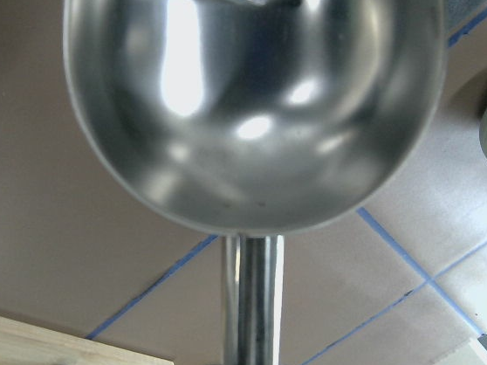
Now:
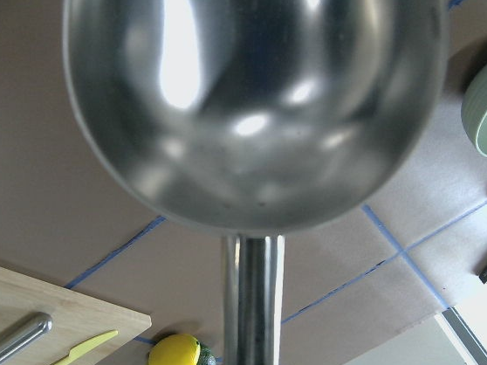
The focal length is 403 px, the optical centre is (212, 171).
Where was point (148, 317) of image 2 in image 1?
[171, 363]
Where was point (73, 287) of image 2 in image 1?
[94, 338]
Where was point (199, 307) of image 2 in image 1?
hidden
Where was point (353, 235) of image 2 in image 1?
[378, 266]
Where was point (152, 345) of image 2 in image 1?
out of view
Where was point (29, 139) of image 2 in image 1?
[46, 194]
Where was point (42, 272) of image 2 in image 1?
[62, 324]
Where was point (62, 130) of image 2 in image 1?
[78, 184]
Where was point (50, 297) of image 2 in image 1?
[71, 350]
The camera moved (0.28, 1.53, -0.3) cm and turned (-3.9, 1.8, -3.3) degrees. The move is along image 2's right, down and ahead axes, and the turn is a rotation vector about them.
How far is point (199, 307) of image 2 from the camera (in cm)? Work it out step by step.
In image 1: hidden, so can't triangulate
Depth ≈ 62.1 cm
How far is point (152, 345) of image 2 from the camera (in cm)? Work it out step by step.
In image 1: out of view, so can't triangulate
Depth ≈ 66.2 cm
